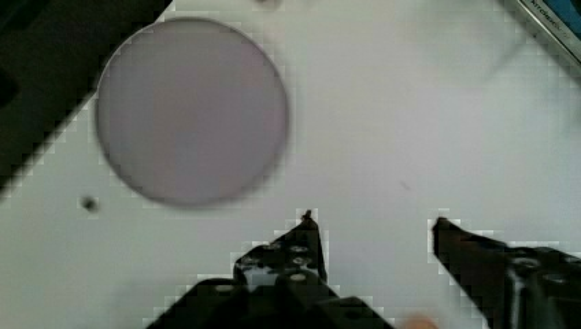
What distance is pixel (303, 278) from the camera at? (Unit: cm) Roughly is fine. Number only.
11
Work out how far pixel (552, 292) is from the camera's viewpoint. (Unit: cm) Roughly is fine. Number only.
11
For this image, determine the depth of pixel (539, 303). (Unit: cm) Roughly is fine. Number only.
11
